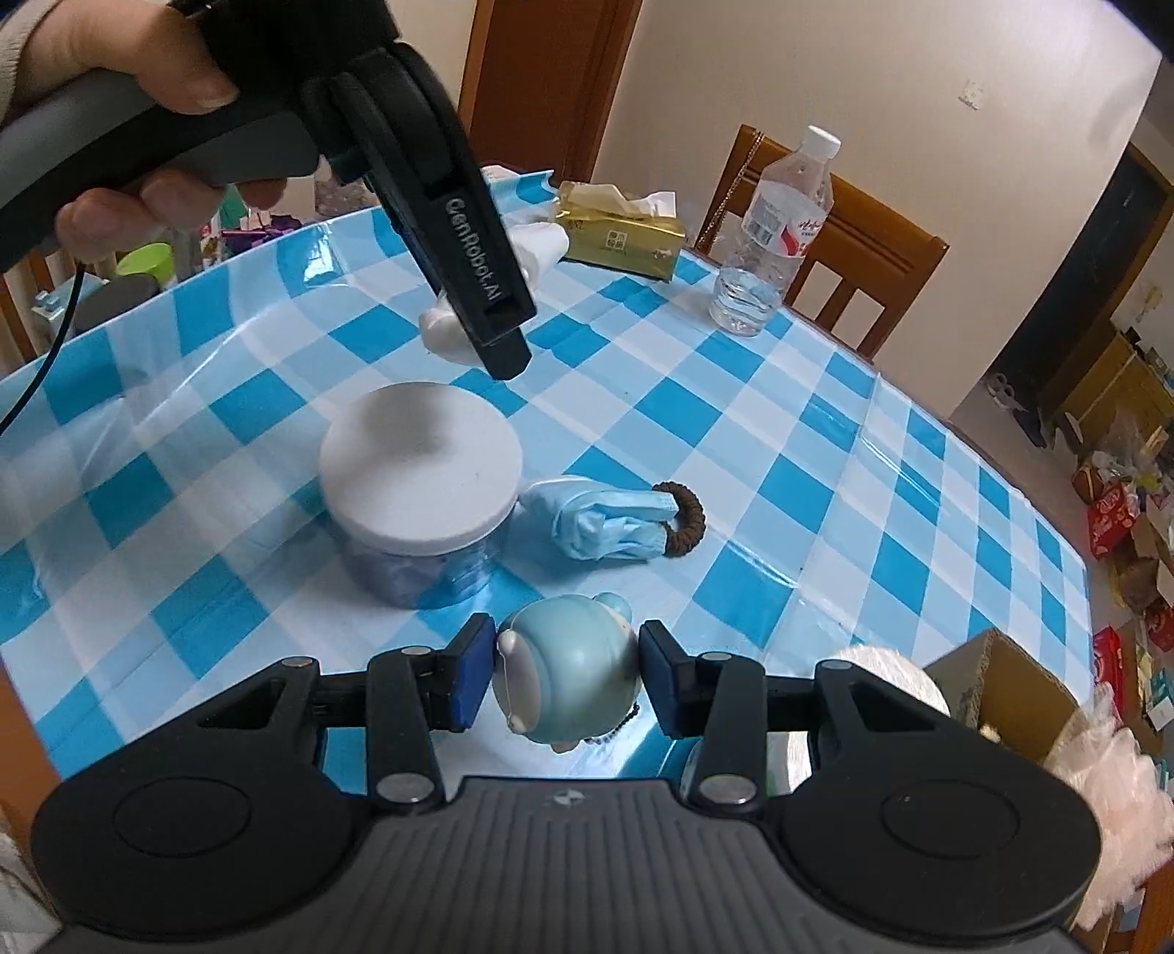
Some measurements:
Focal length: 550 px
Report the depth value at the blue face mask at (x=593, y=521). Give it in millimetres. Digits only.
272
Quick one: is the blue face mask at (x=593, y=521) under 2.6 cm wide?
nope
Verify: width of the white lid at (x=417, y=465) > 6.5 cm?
yep
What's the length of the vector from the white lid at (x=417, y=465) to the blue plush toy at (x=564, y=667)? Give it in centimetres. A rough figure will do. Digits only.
16
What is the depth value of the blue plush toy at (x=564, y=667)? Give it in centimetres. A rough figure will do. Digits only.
12
